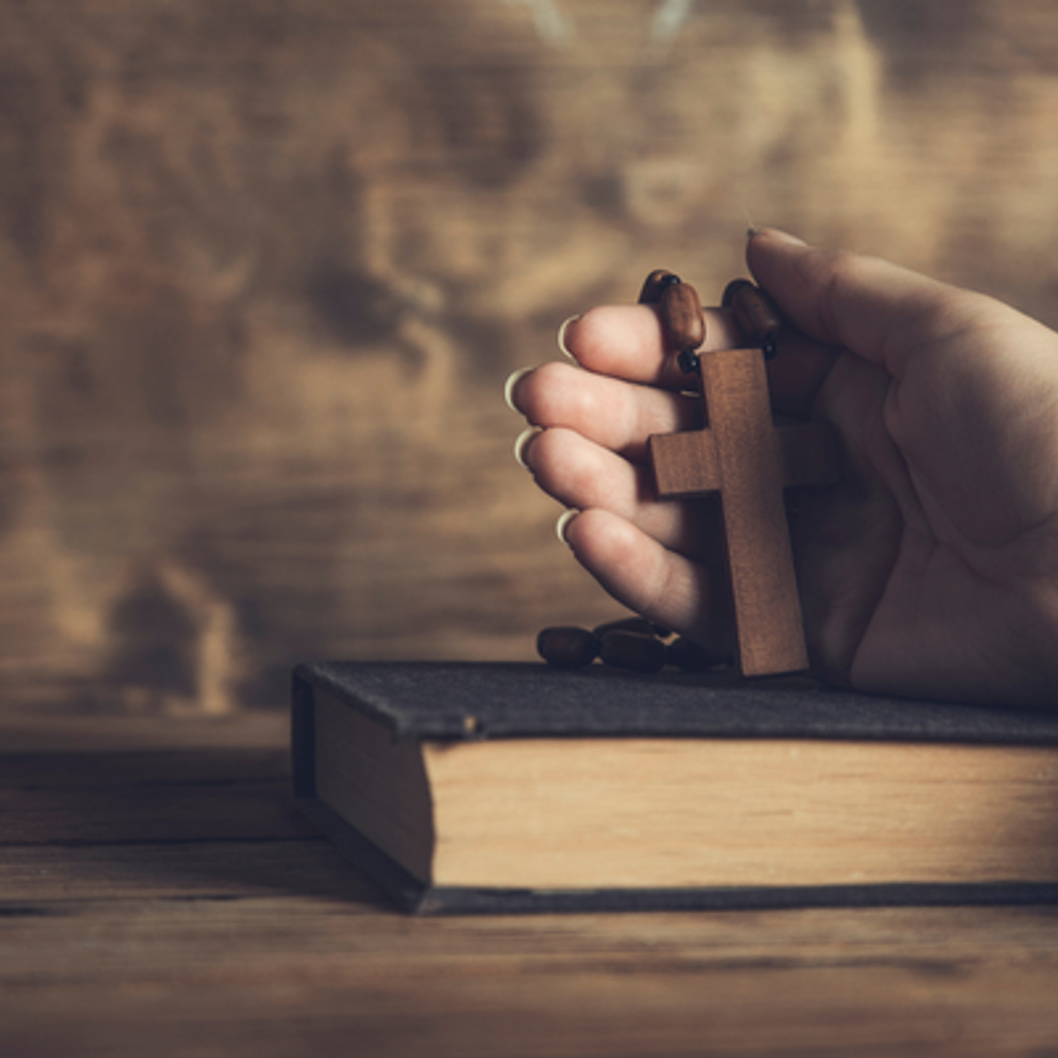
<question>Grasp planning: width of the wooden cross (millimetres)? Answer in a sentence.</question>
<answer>I'd estimate 40 millimeters.</answer>
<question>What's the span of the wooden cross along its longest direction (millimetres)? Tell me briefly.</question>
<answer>Around 73 millimeters long.</answer>
